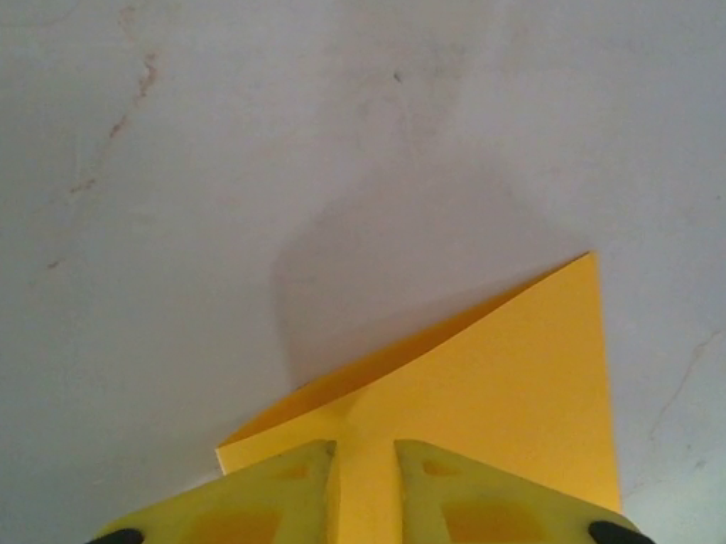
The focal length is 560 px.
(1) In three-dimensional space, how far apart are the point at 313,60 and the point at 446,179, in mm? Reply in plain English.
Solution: The distance separating the point at 313,60 and the point at 446,179 is roughly 35 millimetres.
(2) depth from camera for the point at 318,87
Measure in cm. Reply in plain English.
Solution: The point at 318,87 has a depth from the camera of 9.5 centimetres.
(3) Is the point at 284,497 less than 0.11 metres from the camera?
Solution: yes
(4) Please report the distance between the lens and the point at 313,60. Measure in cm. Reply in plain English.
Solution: Looking through the camera, the point at 313,60 is about 9.4 centimetres away.
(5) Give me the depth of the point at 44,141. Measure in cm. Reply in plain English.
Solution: From the viewpoint of this photo, the point at 44,141 is 7.8 centimetres away.
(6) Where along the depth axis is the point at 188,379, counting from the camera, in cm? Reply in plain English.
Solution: Along the camera's viewing axis, the point at 188,379 is 9.4 centimetres out.
